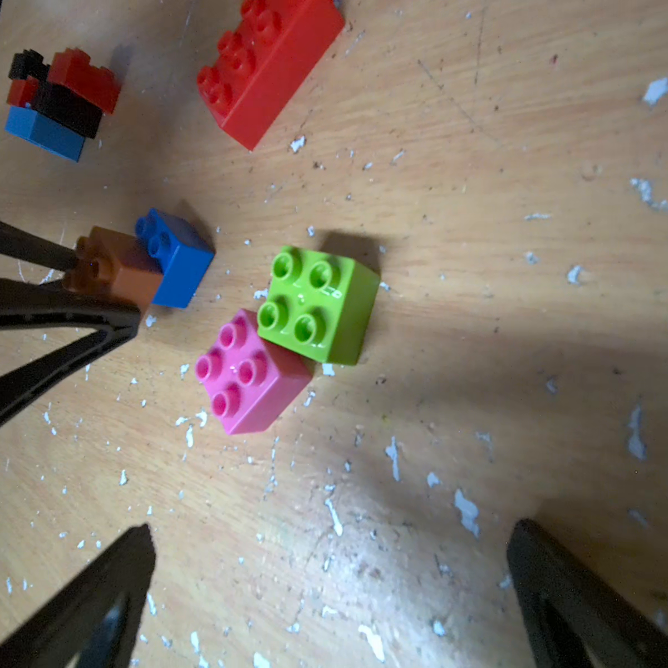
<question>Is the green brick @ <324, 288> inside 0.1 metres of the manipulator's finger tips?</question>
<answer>Yes</answer>
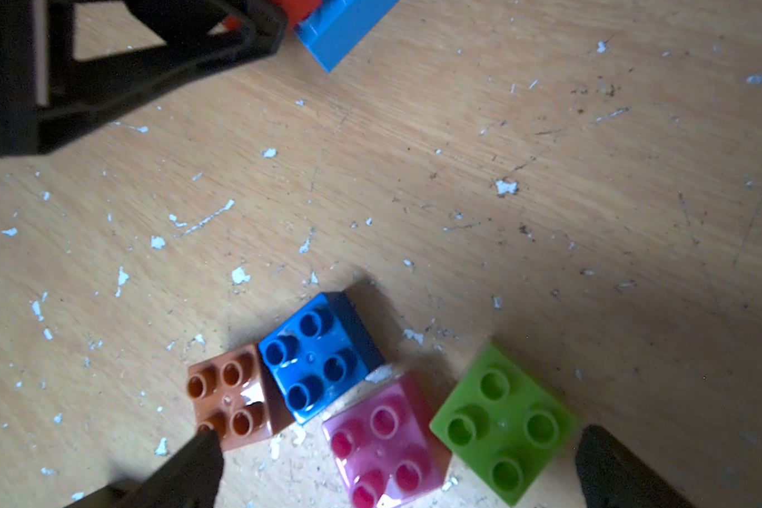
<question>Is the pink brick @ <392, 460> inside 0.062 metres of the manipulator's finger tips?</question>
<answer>Yes</answer>
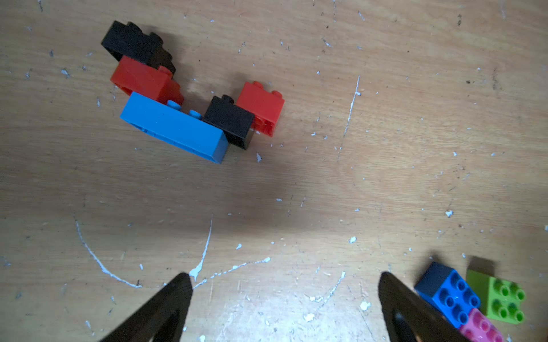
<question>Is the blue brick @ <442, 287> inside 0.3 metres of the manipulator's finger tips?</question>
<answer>Yes</answer>
